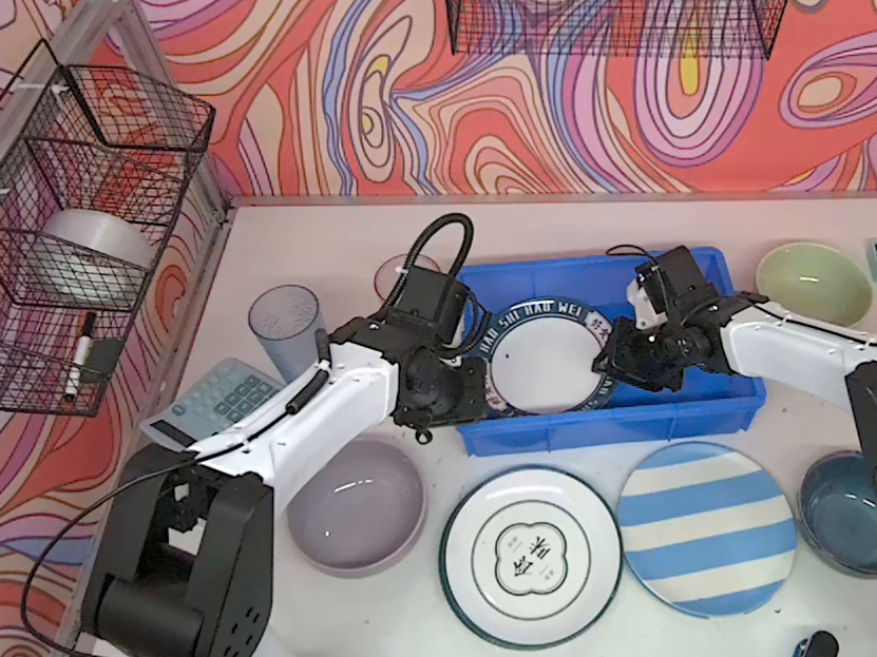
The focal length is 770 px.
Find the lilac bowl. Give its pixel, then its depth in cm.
(364, 514), 86.9 cm
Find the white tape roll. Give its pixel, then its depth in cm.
(81, 254), 70.7 cm
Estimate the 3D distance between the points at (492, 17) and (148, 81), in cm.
44.0
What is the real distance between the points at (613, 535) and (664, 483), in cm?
10.1
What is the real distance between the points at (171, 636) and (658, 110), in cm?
94.2
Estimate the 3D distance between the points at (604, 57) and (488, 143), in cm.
23.1
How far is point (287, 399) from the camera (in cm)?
55.1
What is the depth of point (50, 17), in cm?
86.9
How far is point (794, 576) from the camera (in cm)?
85.2
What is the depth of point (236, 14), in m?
1.030
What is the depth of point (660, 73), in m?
1.129
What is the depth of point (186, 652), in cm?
44.1
